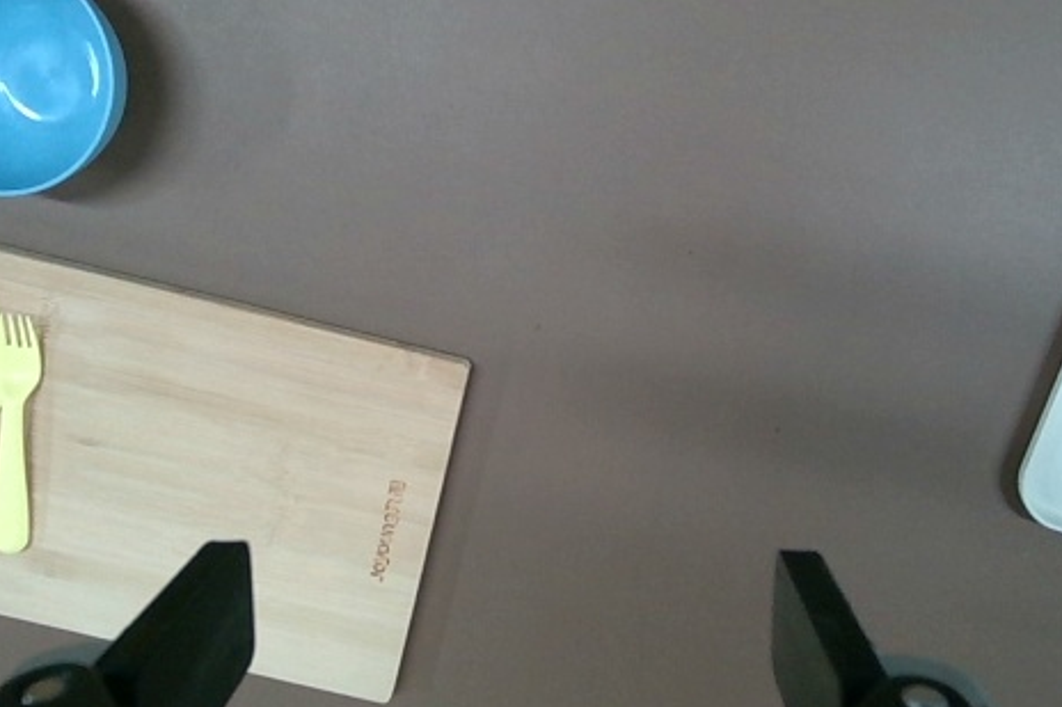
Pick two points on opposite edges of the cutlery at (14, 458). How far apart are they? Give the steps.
Actual span ≈ 15.2 cm
Edge pixels: (10, 552), (21, 317)
Span in pixels = √((21 - 10)² + (552 - 317)²) = 235 px
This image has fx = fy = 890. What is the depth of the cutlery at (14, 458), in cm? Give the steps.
Depth = focal length · actual span / span in pixels = 890 · 15.2 / 235 = 57.6 cm
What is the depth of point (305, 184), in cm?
53.9
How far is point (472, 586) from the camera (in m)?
0.576
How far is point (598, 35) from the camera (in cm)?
52.8
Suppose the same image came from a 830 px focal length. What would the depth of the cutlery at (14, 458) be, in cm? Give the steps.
Depth = focal length · actual span / span in pixels = 830 · 15.2 / 235 = 53.7 cm
